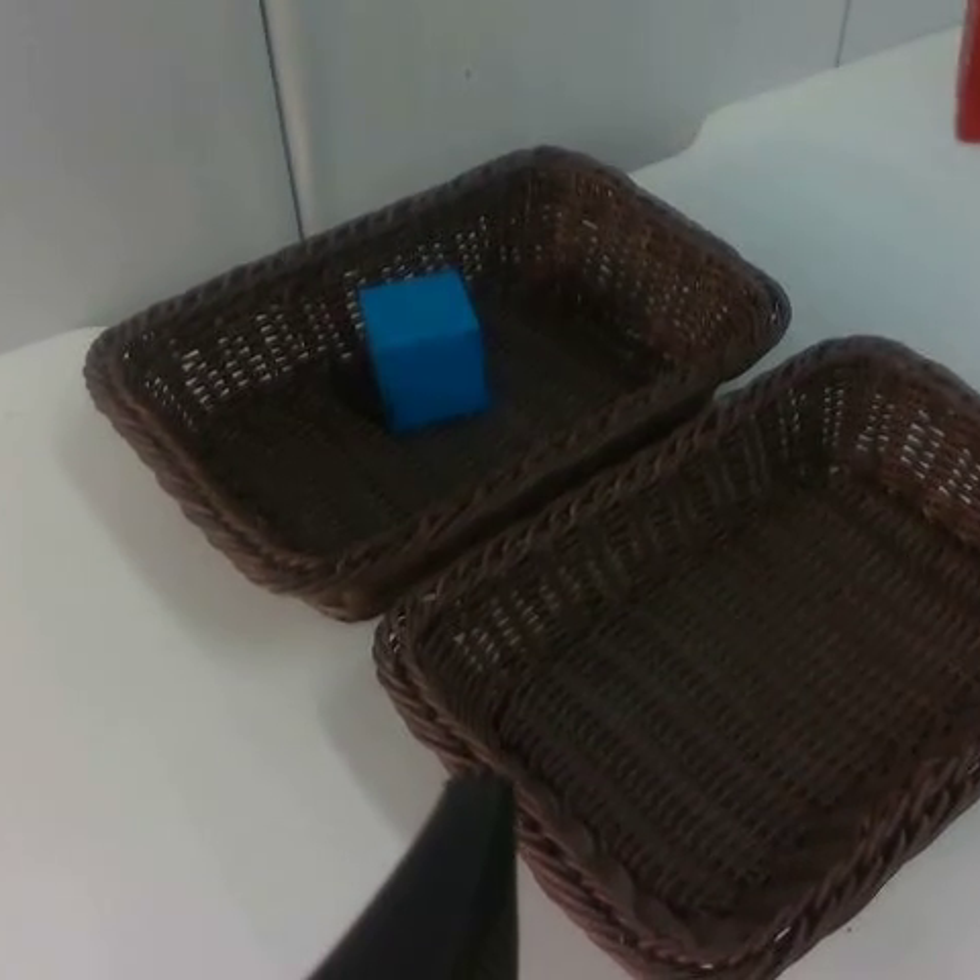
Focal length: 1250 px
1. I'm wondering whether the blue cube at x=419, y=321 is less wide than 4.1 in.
yep
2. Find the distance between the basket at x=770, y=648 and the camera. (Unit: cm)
53.1 cm or so.
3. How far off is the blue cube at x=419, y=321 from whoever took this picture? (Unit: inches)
22.7 in or so.
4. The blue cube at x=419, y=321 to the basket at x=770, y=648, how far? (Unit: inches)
Around 8.5 in.
